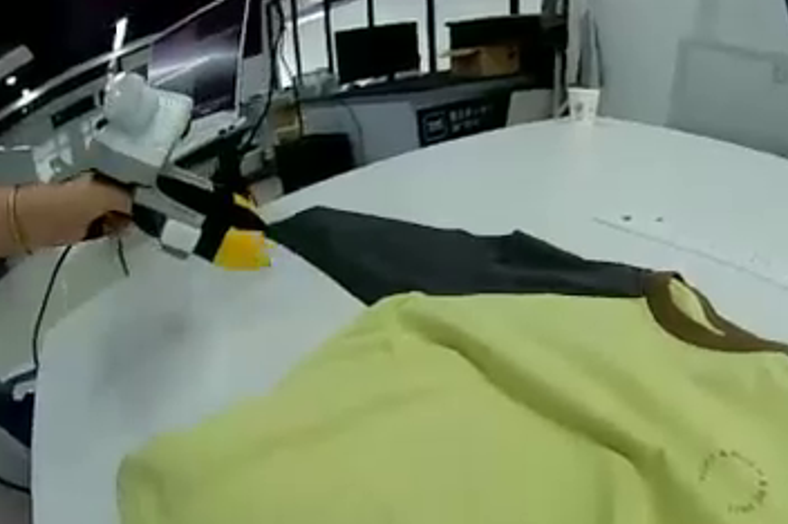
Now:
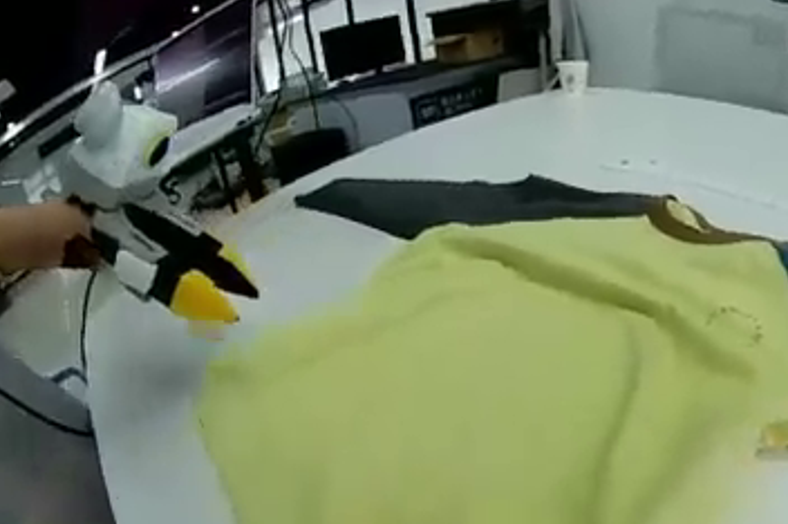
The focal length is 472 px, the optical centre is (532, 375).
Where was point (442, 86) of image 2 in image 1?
[451, 99]
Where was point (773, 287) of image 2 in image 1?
[786, 419]
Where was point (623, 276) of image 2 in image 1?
[606, 395]
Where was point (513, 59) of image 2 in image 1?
[527, 77]
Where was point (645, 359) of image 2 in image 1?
[618, 523]
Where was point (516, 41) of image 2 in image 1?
[531, 59]
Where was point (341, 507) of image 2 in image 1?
out of view
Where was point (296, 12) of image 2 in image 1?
[317, 9]
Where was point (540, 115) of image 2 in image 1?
[544, 146]
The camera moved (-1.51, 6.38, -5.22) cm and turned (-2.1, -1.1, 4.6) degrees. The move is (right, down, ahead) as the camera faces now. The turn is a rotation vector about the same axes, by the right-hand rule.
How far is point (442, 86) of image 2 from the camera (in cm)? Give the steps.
Match in image 1: (451, 99)
Lens distortion: too large to triangulate
Depth by eye ≈ 200.5 cm
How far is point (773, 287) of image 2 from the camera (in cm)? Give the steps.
Match in image 1: (786, 419)
Lens distortion: too large to triangulate
Depth by eye ≈ 28.5 cm
